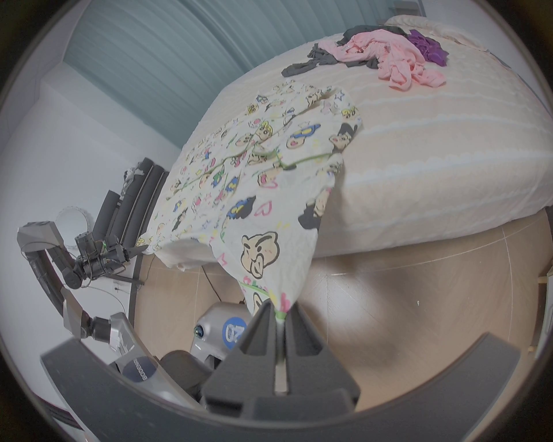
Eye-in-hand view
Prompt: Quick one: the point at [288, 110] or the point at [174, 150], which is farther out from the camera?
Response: Probably the point at [174, 150].

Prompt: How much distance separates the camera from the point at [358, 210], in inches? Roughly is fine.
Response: Maybe 7 inches.

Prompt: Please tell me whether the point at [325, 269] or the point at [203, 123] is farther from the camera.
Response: The point at [203, 123] is farther.

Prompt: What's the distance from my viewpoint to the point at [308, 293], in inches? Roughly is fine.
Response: The point at [308, 293] sits about 21 inches away.

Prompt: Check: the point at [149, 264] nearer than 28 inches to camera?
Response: No.

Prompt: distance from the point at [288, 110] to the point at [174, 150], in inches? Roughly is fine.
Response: Roughly 98 inches in a straight line.

